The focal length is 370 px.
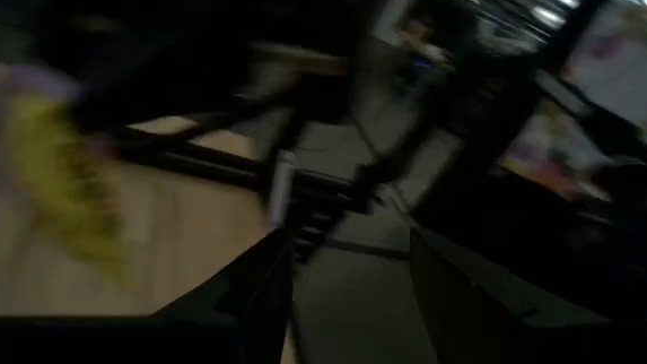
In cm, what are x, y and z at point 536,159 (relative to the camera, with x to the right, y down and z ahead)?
(121.4, -12.6, 207.1)

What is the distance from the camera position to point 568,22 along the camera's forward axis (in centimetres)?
202.6

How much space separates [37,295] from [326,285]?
152.6 centimetres

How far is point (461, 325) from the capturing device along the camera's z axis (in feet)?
0.248

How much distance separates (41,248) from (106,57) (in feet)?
1.272

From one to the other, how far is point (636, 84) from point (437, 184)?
3.931 feet

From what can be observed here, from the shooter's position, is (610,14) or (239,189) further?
(610,14)

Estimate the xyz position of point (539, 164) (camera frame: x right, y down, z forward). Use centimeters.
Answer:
(121.8, -9.9, 205.7)

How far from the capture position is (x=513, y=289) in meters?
0.068

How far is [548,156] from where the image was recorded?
6.646 feet

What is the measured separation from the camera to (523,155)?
212.9 cm

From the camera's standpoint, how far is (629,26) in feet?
5.962

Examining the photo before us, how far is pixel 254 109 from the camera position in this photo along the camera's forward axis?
2.033 feet

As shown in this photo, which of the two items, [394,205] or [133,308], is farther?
[394,205]

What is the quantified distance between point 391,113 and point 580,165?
2645 millimetres

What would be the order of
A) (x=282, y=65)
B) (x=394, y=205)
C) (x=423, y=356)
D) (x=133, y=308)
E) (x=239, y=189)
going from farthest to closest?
(x=394, y=205), (x=423, y=356), (x=239, y=189), (x=133, y=308), (x=282, y=65)

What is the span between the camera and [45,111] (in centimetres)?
14.3

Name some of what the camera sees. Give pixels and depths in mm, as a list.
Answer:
- packet [66, 184]: 144 mm
